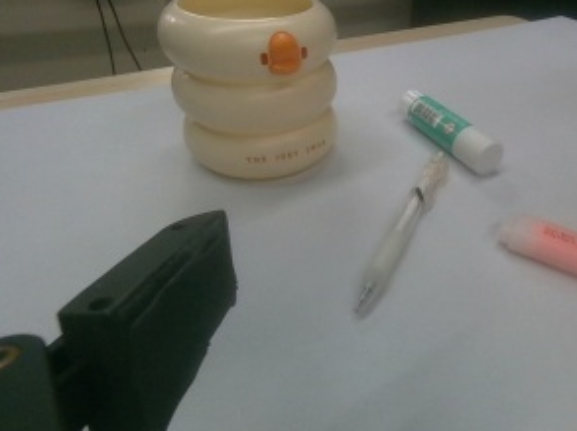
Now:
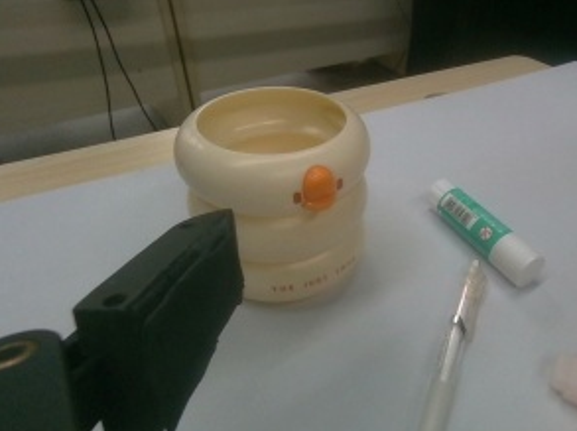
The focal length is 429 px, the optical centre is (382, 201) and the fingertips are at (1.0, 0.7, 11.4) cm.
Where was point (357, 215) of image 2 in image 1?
[326, 99]
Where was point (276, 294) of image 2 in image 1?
[251, 165]
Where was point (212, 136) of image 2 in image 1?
[190, 9]
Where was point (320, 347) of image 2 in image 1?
[288, 212]
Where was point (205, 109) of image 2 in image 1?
out of view
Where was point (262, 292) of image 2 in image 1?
[238, 165]
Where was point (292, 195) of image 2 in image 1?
[259, 56]
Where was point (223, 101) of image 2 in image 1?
out of view
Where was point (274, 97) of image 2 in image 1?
out of view
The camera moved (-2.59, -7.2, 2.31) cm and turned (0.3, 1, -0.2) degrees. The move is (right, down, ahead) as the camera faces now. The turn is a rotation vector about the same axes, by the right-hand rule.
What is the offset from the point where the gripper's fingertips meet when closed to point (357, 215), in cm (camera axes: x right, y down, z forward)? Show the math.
Same point in image 1: (326, 99)
Lens distortion: small
With the camera's turn undone = (326, 99) rotated by (-0.3, -1, 0.2) degrees = (319, 101)
Disparity in y = 101 - 215 = -114 px
Pixels from centre = 101 - 201 = -100 px
Depth = (focal length * move down - pixels from centre * move ahead) / disparity = (429 * (-7.2) - (-100) * 2.31) / (-114) = (-3088.8 - (-231)) / (-114) = -2857.8 / (-114) = 25.1 cm
Right of the camera = (x - centre x) * depth / focal length = (357 - 382) * 25.1 / 429 = -1.5 cm
Down from the camera = (y - centre y) * depth / focal length = (215 - 201) * 25.1 / 429 = 0.8 cm
Offset = (right, down, depth) - fingertips = (-1.5, 0.8, 25.1) - (1.0, 0.7, 11.4) = (-2.5, 0.1, 13.7) cm
Would the fingertips close on that exact spot? no
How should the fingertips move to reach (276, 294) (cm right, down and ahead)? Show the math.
Same point in image 1: (251, 165)
Lens distortion: small
With the camera's turn undone = (251, 165) rotated by (-0.3, -1, 0.2) degrees = (243, 167)
Disparity in y = 167 - 294 = -127 px
Pixels from centre = 167 - 201 = -34 px
Depth = (focal length * move down - pixels from centre * move ahead) / disparity = (429 * (-7.2) - (-34) * 2.31) / (-127) = (-3088.8 - (-78.54)) / (-127) = -3010.26 / (-127) = 23.7 cm
Right of the camera = (x - centre x) * depth / focal length = (276 - 382) * 23.7 / 429 = -5.9 cm
Down from the camera = (y - centre y) * depth / focal length = (294 - 201) * 23.7 / 429 = 5.1 cm
Offset = (right, down, depth) - fingertips = (-5.9, 5.1, 23.7) - (1.0, 0.7, 11.4) = (-6.9, 4.4, 12.3) cm
Would the fingertips close on that exact spot? no
